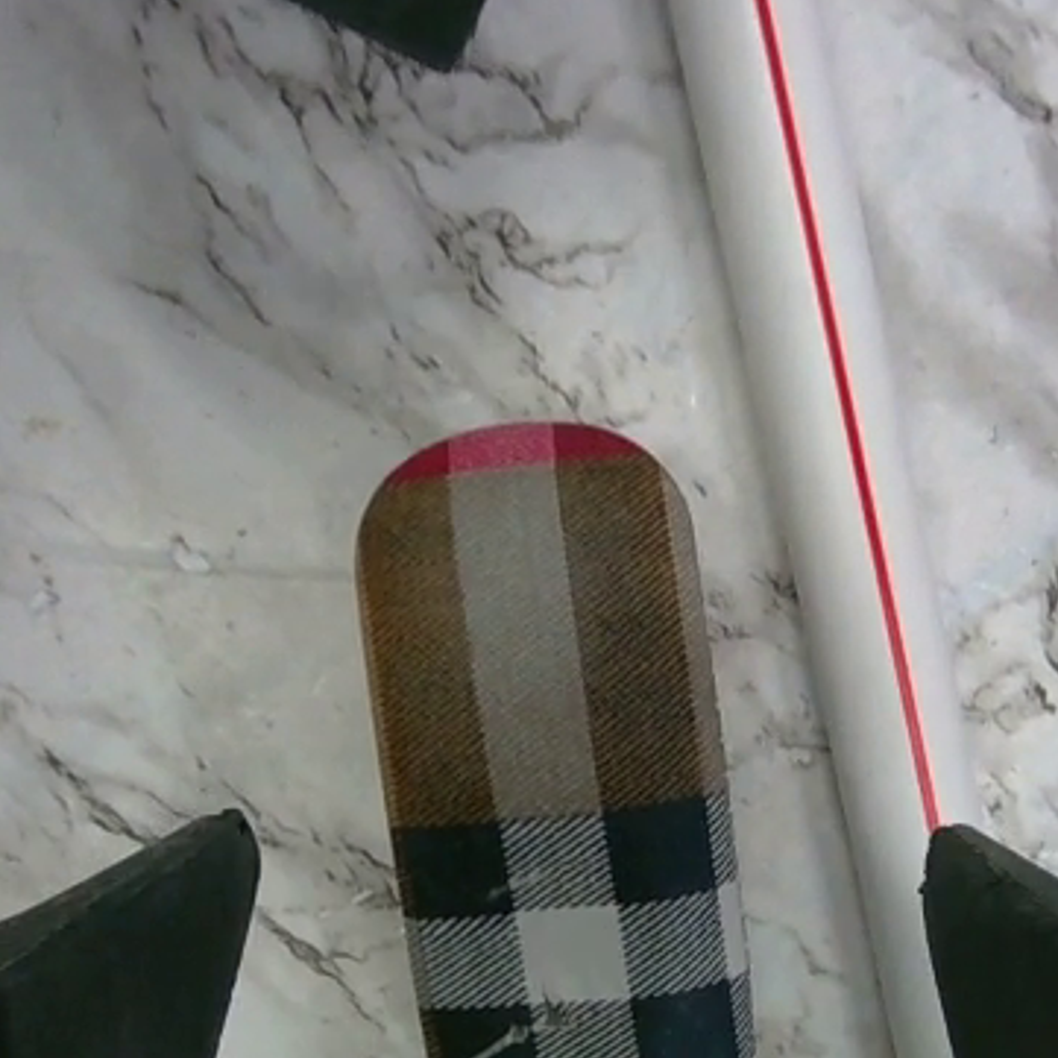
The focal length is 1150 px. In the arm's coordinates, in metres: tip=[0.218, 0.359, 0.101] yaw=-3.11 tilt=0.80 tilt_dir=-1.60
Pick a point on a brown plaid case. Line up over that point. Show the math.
Brown plaid case: at (531, 593)
Spot straight below the gripper: (580, 800)
Offset right in the picture ~ -0.008 m
Offset up in the picture ~ 0.034 m
Picture right, in the arm's axes = (cos(yaw), sin(yaw)) = (cos(-3.11), sin(-3.11)) = (-1.000, -0.032)
Picture up, in the arm's axes = (-sin(yaw), cos(yaw)) = (0.032, -1.000)
Move = offset right * picture right + offset up * picture up = -0.008 * (-1.000, -0.032) + 0.034 * (0.032, -1.000) = (0.009, -0.034) m
Goal = tip + move = (0.218, 0.359) + (0.009, -0.034) = (0.227, 0.325) m
Distance to move = sqrt(0.009**2 + (-0.034)**2) = 0.035 m
Lined up before the move (within 0.02 m)? 0.035 >= 0.02, so no
